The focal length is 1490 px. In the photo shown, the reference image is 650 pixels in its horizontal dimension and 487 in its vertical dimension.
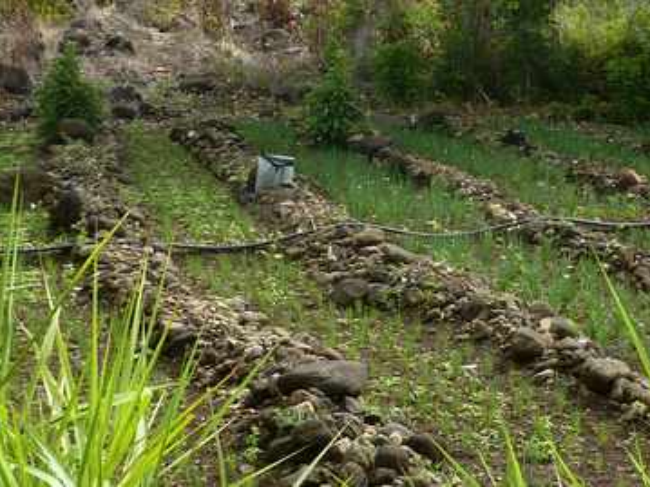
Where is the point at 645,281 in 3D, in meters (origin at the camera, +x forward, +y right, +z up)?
(5.87, 1.27, -0.15)

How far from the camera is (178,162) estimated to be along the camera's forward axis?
9.55 metres

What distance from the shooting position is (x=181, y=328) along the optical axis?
5327mm

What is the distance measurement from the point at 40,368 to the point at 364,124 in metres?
7.93

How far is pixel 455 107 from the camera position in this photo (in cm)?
1224

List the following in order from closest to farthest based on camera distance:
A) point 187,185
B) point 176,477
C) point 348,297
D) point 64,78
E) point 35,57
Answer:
point 176,477 → point 348,297 → point 187,185 → point 64,78 → point 35,57

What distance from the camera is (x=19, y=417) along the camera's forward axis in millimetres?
2693

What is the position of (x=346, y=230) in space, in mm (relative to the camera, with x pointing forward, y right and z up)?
(6954, 102, 59)

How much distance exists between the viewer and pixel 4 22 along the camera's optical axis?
48.2ft

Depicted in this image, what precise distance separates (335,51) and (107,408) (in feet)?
27.7

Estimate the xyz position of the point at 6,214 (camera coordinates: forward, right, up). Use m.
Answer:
(7.93, -1.65, 0.15)

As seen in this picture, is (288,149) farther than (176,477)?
Yes

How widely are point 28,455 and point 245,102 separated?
10.5 m

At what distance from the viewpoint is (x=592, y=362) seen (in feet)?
15.2

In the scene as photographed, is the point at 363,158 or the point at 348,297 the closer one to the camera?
the point at 348,297

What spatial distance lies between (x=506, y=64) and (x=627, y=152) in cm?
322

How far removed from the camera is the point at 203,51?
1520cm

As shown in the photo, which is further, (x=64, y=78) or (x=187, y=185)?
(x=64, y=78)

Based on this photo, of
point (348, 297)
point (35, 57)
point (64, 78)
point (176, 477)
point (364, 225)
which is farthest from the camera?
point (35, 57)

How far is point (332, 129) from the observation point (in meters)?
10.0

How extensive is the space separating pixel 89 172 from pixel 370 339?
394cm

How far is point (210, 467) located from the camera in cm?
405

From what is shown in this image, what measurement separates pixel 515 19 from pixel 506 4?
18 centimetres
